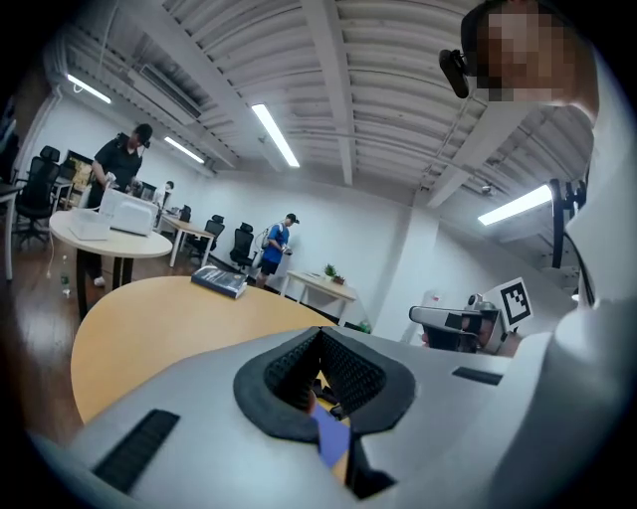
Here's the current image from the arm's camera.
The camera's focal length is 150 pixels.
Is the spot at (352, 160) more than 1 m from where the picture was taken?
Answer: Yep.
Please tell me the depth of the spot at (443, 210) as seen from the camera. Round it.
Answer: 2.5 m.
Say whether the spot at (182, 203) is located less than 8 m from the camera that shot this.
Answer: Yep.
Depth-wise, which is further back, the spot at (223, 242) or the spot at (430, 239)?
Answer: The spot at (223, 242).
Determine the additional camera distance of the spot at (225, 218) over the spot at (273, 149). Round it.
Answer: 0.9 m.
